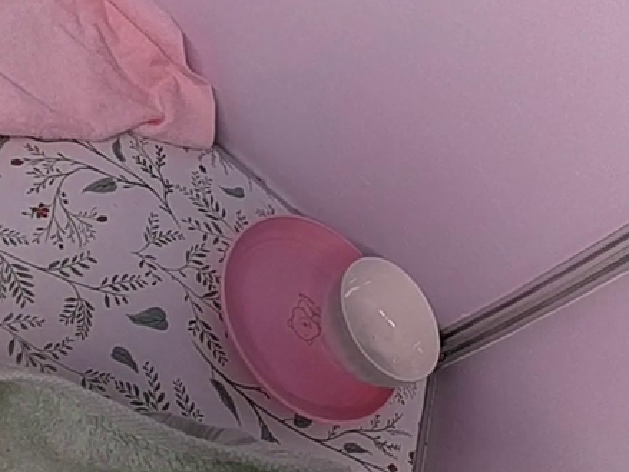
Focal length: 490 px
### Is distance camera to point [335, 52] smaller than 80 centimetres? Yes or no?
yes

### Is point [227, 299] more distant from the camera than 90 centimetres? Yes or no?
no

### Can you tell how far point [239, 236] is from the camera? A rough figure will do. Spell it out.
forty centimetres

